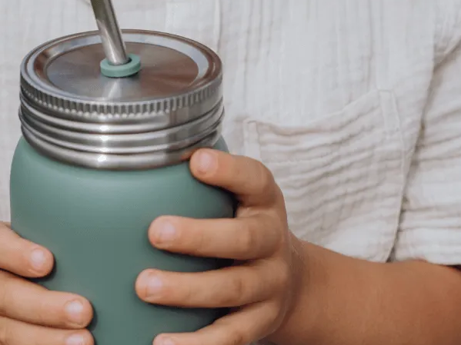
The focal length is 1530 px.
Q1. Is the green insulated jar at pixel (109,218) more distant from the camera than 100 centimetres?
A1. No

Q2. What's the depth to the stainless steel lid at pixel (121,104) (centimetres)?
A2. Somewhere near 54.4 centimetres.

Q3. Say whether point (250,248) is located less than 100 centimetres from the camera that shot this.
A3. Yes

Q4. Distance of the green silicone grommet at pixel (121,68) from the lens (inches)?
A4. About 22.3 inches from the camera.

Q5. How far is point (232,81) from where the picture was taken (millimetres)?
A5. The camera is 746 millimetres from point (232,81).

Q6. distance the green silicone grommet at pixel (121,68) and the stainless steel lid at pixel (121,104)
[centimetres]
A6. That's roughly 2.7 centimetres.

